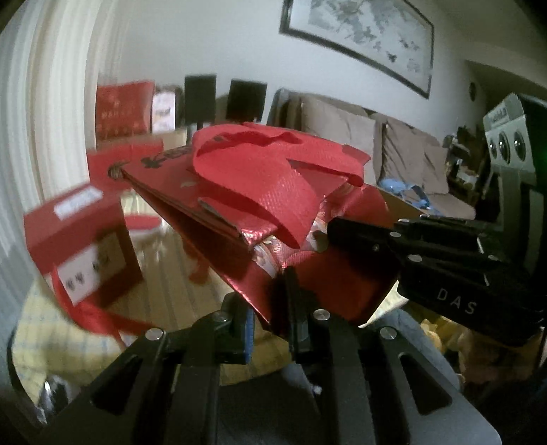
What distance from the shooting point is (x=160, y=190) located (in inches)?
3.72

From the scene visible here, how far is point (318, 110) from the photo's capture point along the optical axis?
105.0 centimetres

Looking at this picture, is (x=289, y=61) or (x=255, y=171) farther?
(x=289, y=61)

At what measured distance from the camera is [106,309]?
7.68 inches

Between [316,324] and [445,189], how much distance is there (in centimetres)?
223.1

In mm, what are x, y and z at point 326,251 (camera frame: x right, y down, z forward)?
(35, 19, 137)

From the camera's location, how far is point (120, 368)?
44mm

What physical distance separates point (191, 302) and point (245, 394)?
0.422 feet

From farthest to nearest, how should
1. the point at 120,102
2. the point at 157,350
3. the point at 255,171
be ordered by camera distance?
the point at 120,102, the point at 255,171, the point at 157,350

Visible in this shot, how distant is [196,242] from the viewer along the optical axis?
9.2 centimetres

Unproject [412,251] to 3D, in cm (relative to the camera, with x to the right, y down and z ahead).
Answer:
(7.0, 1.5, 9.4)

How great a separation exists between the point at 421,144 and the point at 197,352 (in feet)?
6.47

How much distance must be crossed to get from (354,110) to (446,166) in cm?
138.9

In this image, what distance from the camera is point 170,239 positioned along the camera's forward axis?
1.088 feet

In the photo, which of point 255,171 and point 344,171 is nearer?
point 255,171

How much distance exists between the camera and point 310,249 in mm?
138

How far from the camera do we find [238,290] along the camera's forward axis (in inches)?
3.53

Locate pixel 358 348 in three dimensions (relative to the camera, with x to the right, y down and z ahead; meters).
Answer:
(0.028, 0.041, 0.059)

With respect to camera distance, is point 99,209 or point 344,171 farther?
point 99,209

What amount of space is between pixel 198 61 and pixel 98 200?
1124 millimetres

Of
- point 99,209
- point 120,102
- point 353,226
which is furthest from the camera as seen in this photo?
point 120,102

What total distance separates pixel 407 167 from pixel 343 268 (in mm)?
1621

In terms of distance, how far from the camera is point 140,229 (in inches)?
12.13
